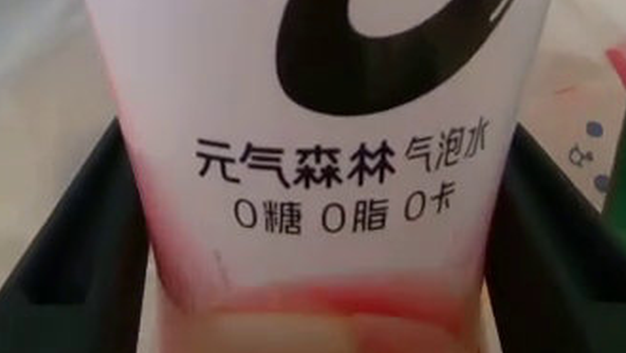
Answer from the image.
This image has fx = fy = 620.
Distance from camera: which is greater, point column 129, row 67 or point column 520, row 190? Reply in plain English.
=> Point column 520, row 190 is further away.
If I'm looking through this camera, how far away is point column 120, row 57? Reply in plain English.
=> About 0.074 meters from the camera.
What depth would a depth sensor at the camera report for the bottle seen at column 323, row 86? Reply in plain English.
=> Somewhere near 0.068 meters.
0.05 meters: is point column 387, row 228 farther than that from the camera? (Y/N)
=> Y.
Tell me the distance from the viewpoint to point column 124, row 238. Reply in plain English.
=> Depth: 0.089 meters.
